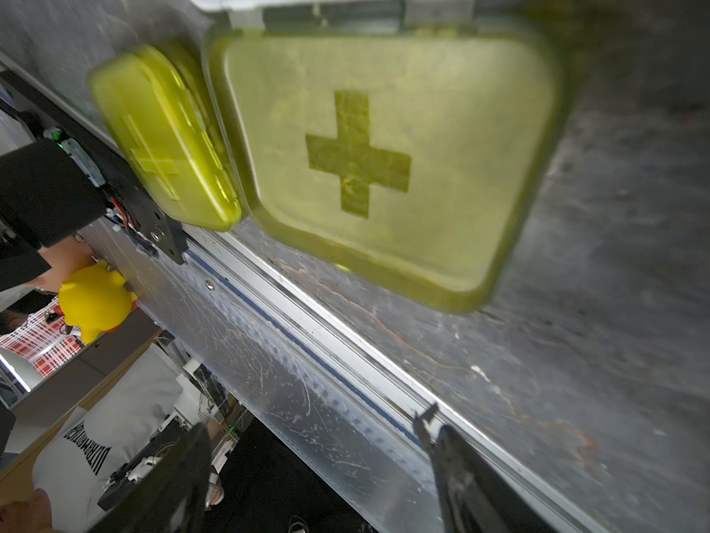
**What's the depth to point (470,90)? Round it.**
3 inches

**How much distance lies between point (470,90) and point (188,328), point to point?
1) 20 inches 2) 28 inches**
1) 20 inches

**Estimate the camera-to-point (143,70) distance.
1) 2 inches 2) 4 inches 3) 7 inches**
2) 4 inches

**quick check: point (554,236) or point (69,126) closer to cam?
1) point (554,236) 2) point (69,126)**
1) point (554,236)

